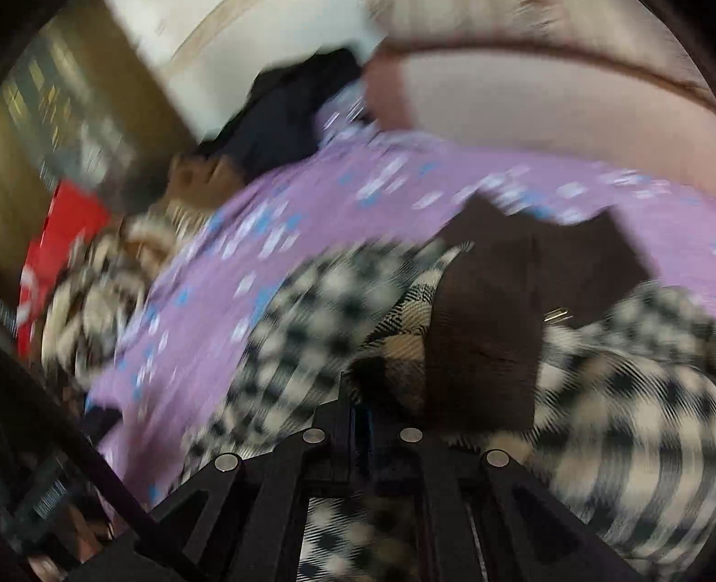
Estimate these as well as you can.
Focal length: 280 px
the surface at (539, 197) depth (meters): 0.243
the surface at (328, 216) minus the surface at (299, 264) depth (meters): 0.050
the surface at (194, 99) distance from lens (meters): 0.844
farther object (the surface at (318, 260) | the surface at (201, 176)): surface at (201, 176)
camera depth of the surface at (350, 138) (meters): 0.472
